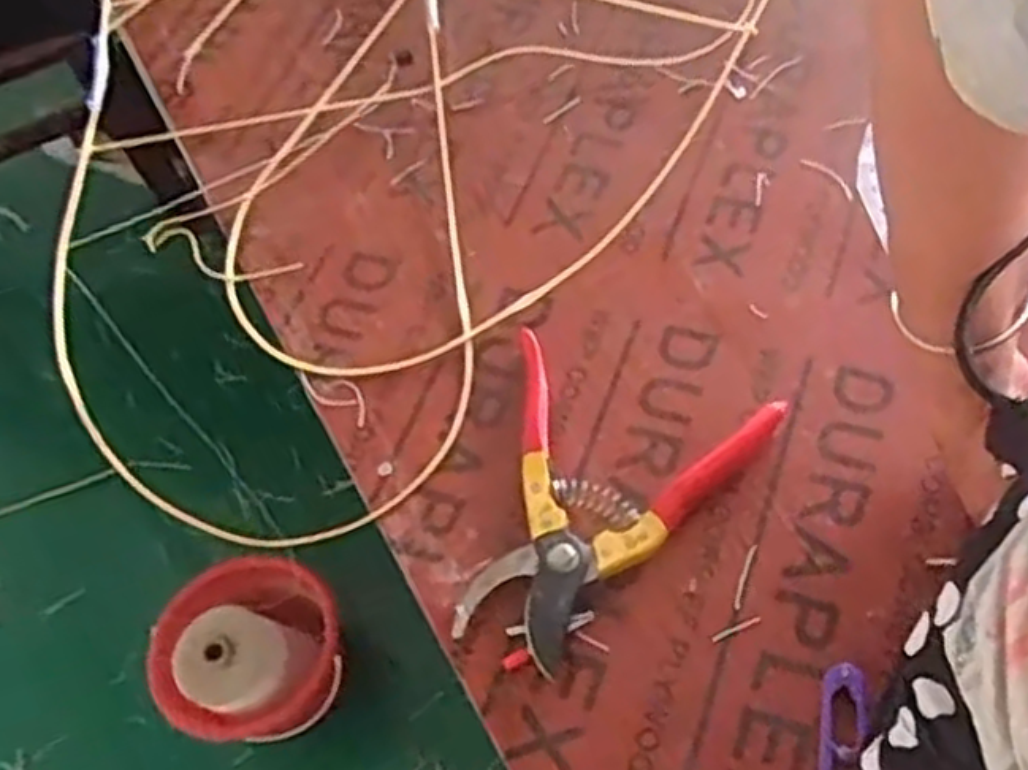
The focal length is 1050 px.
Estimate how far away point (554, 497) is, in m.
0.543
